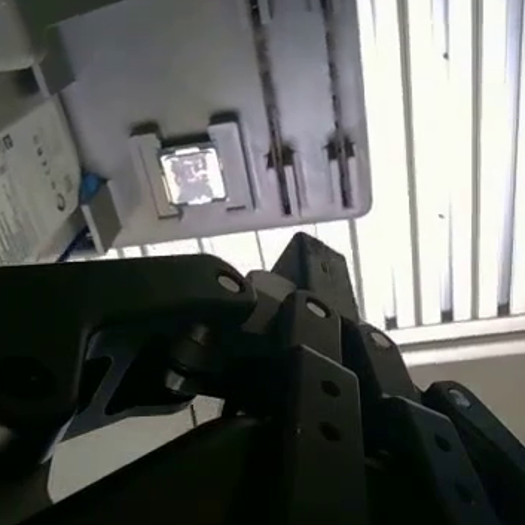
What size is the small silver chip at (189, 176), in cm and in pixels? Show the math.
Actual span ≈ 3.5 cm
Endpoints: (164, 180), (221, 171)
Apparent span = sqrt((221 - 164)^2 + (180 - 171)^2) = 58 px
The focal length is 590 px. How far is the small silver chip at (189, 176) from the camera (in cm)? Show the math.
Distance from the camera = focal length * actual span / apparent span = 590 * 3.5 / 58 = 35.6 cm
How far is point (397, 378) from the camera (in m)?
0.11
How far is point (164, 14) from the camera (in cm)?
31.0
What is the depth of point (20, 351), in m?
0.07
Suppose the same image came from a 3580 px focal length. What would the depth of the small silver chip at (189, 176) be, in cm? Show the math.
Distance from the camera = focal length * actual span / apparent span = 3580 * 3.5 / 58 = 216.0 cm
